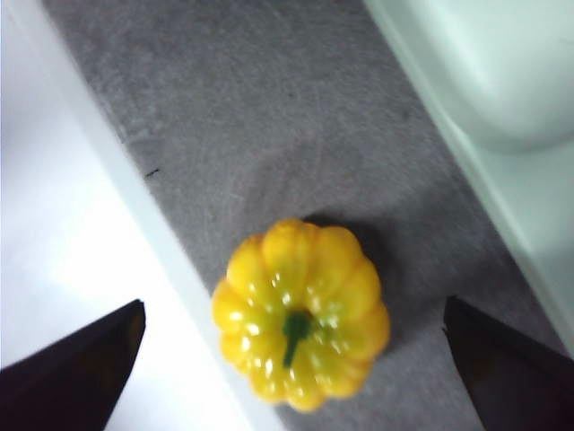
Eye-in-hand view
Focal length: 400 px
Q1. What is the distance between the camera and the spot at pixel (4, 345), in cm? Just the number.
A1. 25.6

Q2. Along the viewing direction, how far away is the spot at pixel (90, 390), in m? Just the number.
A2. 0.095

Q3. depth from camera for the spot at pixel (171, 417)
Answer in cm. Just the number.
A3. 23.9

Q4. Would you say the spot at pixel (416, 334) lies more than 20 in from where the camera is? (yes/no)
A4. No

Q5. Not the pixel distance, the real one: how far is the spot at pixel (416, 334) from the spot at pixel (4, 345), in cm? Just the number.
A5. 25.2

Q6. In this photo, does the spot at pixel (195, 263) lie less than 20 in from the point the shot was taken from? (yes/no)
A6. Yes

